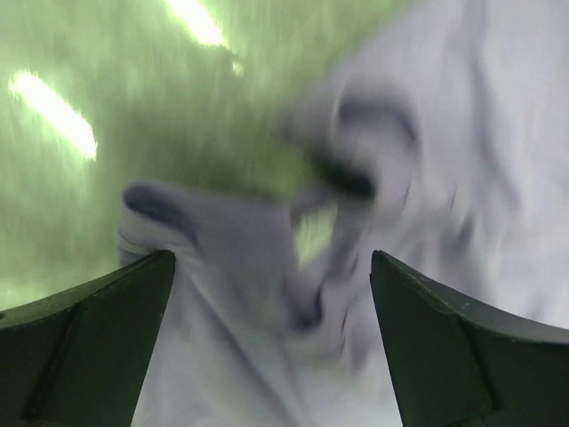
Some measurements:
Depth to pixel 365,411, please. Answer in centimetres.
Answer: ~21 centimetres
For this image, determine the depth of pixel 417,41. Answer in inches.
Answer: ~6 inches
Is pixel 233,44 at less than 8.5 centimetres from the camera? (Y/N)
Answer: N
